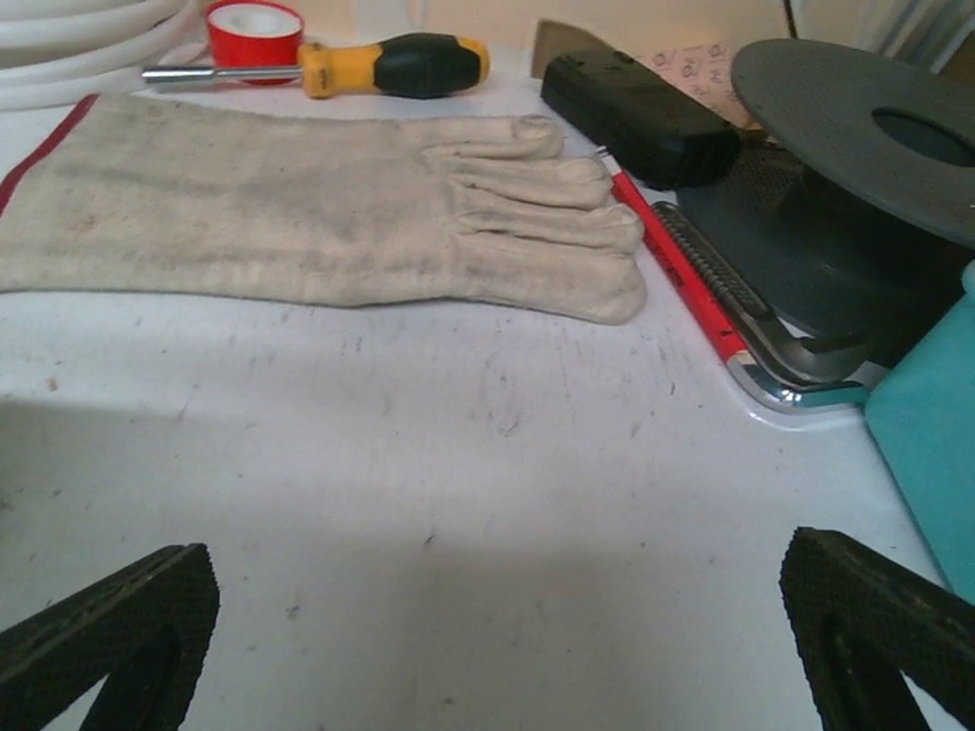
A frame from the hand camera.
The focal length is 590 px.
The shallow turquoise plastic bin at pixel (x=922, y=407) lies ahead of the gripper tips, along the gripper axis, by 10.9 cm.
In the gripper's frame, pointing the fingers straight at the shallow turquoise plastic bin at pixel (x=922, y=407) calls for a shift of 15.1 cm to the right and 3.4 cm down.
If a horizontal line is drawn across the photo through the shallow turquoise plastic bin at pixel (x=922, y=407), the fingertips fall below it.
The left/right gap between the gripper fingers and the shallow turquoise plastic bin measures 15.1 cm to the right.
